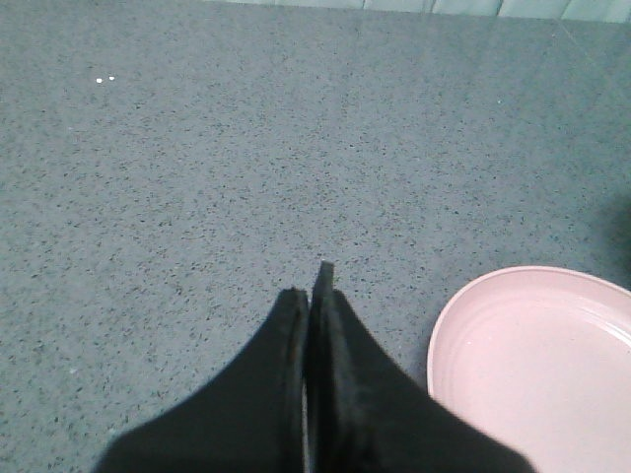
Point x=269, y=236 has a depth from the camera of 378 millimeters.
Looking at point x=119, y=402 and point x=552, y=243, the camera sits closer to point x=119, y=402.
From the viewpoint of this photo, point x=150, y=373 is 295 millimeters away.
